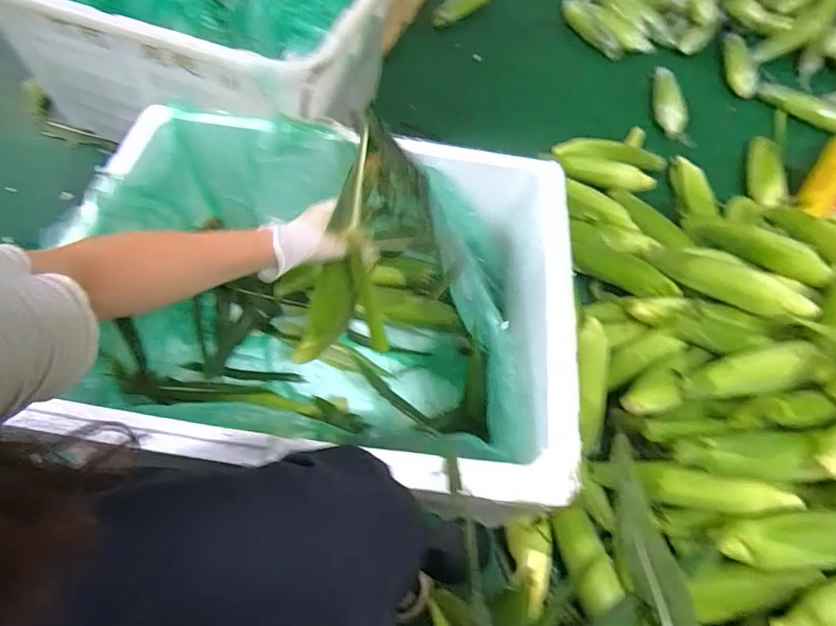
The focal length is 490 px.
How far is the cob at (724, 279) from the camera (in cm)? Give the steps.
Edges: (651, 251), (818, 317)
Physical span ≈ 29.0 cm
Apparent span = √((818 − 651)² + (317 − 251)²) = 180 px
Depth = focal length × physical span / apparent span = 490 × 29.0 / 180 = 78.9 cm
